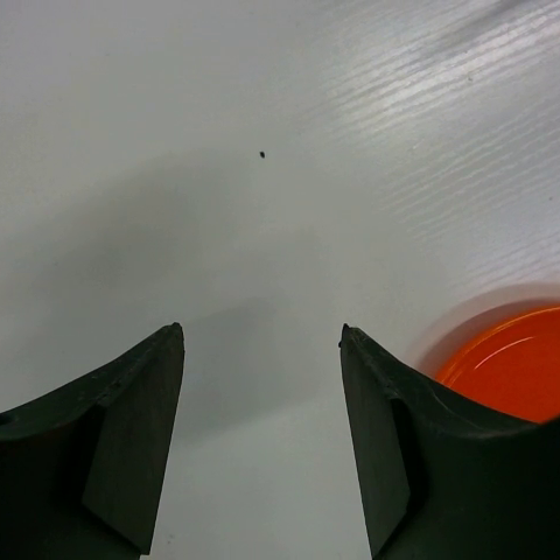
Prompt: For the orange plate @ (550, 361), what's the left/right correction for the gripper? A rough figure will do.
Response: The side-to-side move that centers the gripper on the orange plate @ (550, 361) is 15 centimetres to the right.

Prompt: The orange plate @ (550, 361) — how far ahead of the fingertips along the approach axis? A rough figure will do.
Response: Along where the gripper points, the separation between its tips and the orange plate @ (550, 361) is 4 centimetres.

